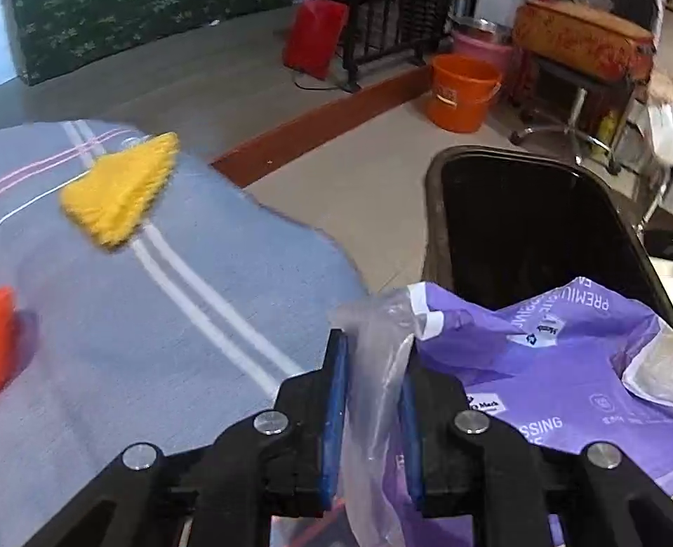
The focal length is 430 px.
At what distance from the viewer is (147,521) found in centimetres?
5.6

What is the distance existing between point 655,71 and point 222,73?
1966 millimetres

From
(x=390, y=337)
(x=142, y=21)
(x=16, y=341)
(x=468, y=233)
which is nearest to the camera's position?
(x=390, y=337)

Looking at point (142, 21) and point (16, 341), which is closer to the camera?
point (16, 341)

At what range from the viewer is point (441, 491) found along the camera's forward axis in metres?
0.063

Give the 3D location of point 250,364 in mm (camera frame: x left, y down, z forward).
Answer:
(40, 42, 194)

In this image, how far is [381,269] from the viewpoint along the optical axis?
3.648 feet

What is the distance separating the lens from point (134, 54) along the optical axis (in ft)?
5.988

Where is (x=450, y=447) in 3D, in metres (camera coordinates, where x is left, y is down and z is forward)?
(-0.020, 0.032, 0.072)

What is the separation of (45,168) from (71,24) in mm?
2006

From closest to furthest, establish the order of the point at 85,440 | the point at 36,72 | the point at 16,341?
the point at 85,440 < the point at 16,341 < the point at 36,72

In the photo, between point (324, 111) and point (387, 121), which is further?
point (387, 121)

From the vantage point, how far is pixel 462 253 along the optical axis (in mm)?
513

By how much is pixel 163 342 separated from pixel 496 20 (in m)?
2.329

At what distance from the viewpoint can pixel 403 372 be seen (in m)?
0.098

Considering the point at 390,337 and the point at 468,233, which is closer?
the point at 390,337

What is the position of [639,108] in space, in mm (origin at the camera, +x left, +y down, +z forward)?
(-1254, -663, 1362)

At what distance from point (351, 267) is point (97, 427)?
16.6 cm

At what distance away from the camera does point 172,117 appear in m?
1.351

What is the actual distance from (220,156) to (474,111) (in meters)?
1.005

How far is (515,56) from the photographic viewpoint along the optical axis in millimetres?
1673

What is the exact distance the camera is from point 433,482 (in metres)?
0.065

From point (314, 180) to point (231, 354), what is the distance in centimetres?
121.4
